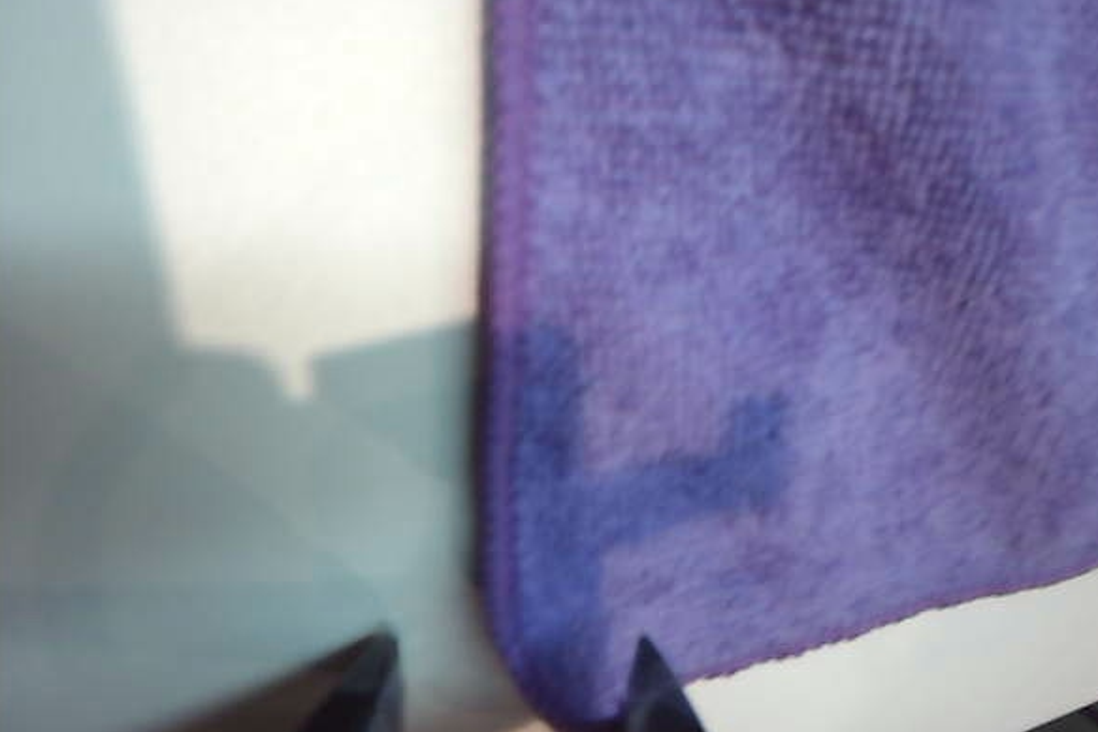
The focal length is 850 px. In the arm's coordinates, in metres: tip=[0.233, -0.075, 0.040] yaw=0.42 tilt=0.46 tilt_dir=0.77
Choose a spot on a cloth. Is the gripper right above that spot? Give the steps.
Cloth: pixel (829, 251)
Spot straight below the gripper: (495, 629)
Error right in the image: about 0.042 m
Error up in the image: about 0.043 m
Image right, in the arm's axes = (cos(yaw), sin(yaw)) = (cos(0.42), sin(0.42)) = (0.913, 0.408)
Image up, in the arm's axes = (-sin(yaw), cos(yaw)) = (-0.408, 0.913)
Move = error right * image right + error up * image up = 0.042 * (0.913, 0.408) + 0.043 * (-0.408, 0.913) = (0.021, 0.056) m
New position = tip + move = (0.233, -0.075) + (0.021, 0.056) = (0.254, -0.019) m
Length of the move = sqrt(0.021^2 + 0.056^2) = 0.060 m
Lined up (within 0.02 m)? 0.060 >= 0.02, so no
